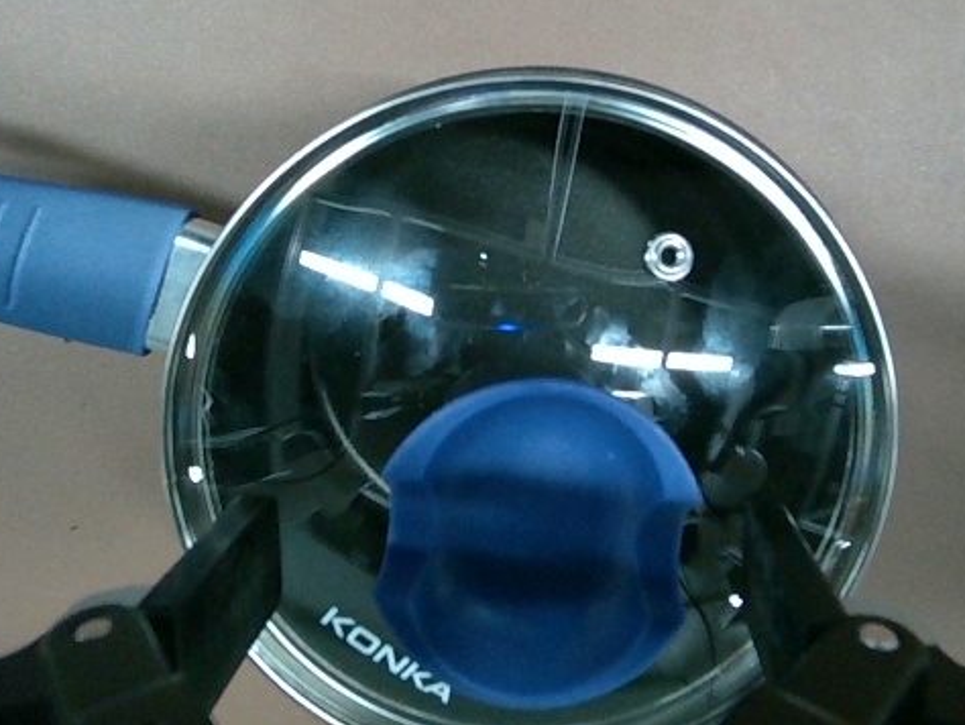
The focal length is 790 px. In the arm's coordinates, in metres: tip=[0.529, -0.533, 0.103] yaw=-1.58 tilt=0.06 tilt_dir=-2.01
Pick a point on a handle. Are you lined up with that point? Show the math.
Handle: pixel (39, 257)
Going straight down, the gripper lands at: (512, 547)
Error right in the picture ≈ -0.105 m
Error up in the picture ≈ 0.060 m
Picture right, in the arm's axes = (cos(yaw), sin(yaw)) = (cos(-1.58), sin(-1.58)) = (-0.009, -1.000)
Picture up, in the arm's axes = (-sin(yaw), cos(yaw)) = (1.000, -0.009)
Move = error right × picture right + error up × picture up = -0.105 × (-0.009, -1.000) + 0.060 × (1.000, -0.009) = (0.061, 0.104) m
Goal = tip + move = (0.529, -0.533) + (0.061, 0.104) = (0.590, -0.429) m
Length of the move = √(0.061² + 0.104²) = 0.121 m
Lined up (within 0.02 m)? 0.121 ≥ 0.02, so no
